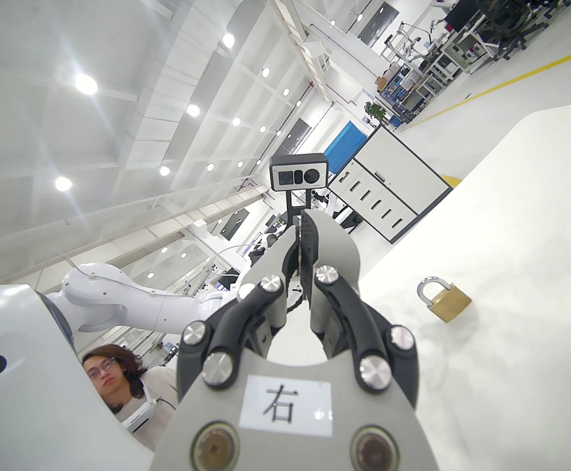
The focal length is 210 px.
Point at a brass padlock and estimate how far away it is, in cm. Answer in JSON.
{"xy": [444, 300], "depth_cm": 26.4}
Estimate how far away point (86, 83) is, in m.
2.119
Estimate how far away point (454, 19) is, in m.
3.202
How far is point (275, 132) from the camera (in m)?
6.253
